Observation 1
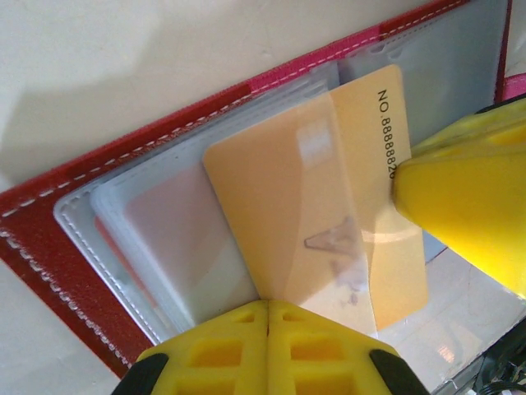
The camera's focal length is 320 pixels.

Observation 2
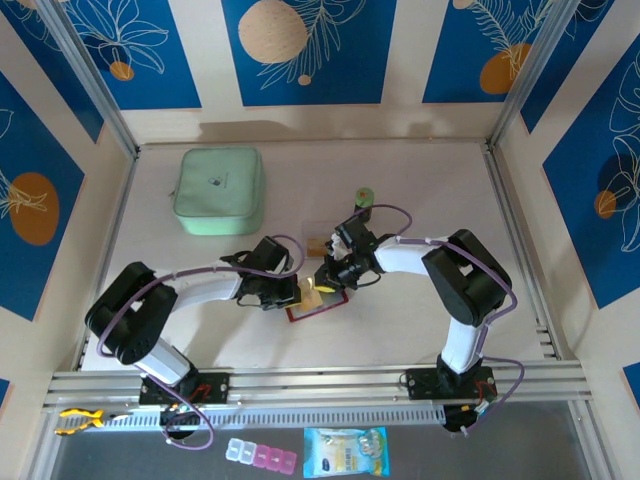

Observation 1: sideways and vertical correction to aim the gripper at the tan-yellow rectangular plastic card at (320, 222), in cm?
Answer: right 1, up 3
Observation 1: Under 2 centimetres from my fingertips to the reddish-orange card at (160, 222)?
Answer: No.
